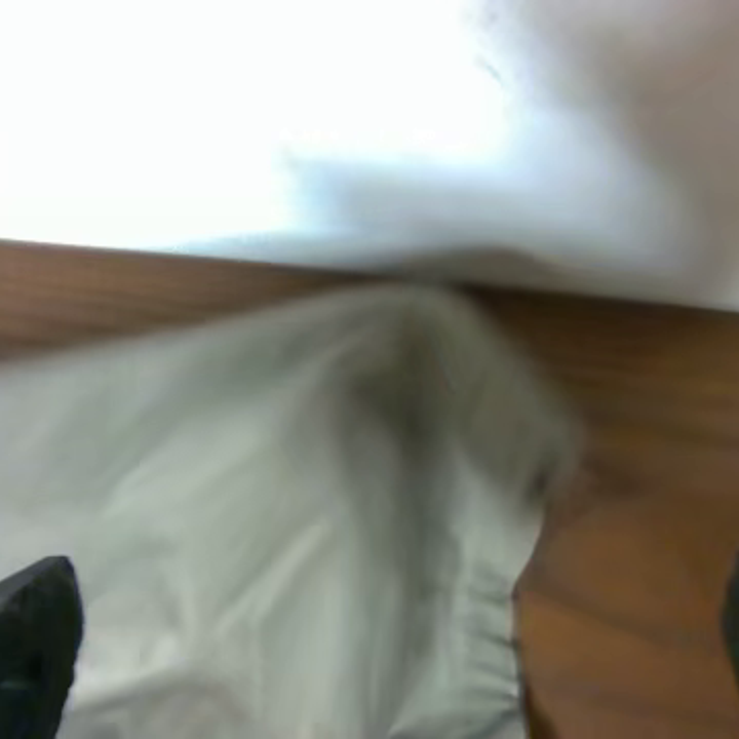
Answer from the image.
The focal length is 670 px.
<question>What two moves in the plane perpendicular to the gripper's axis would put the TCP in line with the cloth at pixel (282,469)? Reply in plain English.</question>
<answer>The alignment correction needed for the cloth at pixel (282,469) in the gripper frame is 1.6 in to the left and 2.3 in down.</answer>
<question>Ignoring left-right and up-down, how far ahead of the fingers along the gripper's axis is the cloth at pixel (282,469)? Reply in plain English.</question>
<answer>The remaining forward travel before the fingers are even with the cloth at pixel (282,469) is 4.9 in.</answer>
